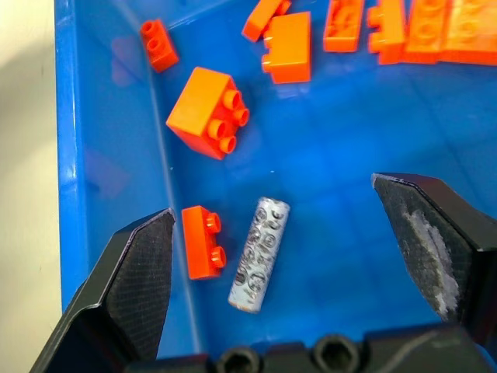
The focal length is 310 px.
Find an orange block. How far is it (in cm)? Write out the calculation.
Location: (200, 242)
Opposite edges: (199, 206), (209, 278)
Size in pixels = sqrt((209 - 199)^2 + (278 - 206)^2) = 73 px
Physical size ≈ 3.3 cm
Depth = focal length * physical size / size in pixels = 310 * 3.3 / 73 = 14.0 cm
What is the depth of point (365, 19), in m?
0.16
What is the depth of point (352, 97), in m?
0.15
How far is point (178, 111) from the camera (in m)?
0.14
